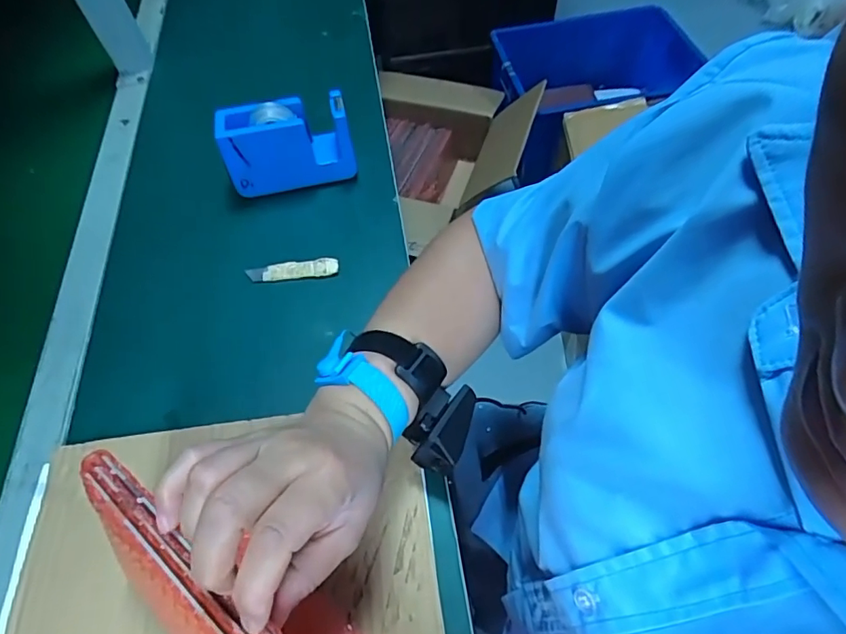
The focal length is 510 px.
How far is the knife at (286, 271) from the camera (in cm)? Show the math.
Opposite edges: (247, 276), (339, 265)
Real size parallel to the image plane ≈ 9.0 cm
Size in pixels = √((339 − 247)² + (276 − 265)²) = 93 px
Depth = focal length × real size / size in pixels = 510 × 9.0 / 93 = 49.4 cm
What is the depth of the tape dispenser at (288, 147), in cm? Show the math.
Opposite edges: (220, 154), (349, 129)
Real size parallel to the image plane ≈ 13.6 cm
Size in pixels = √((349 − 220)² + (154 − 129)²) = 131 px
Depth = focal length × real size / size in pixels = 510 × 13.6 / 131 = 52.9 cm
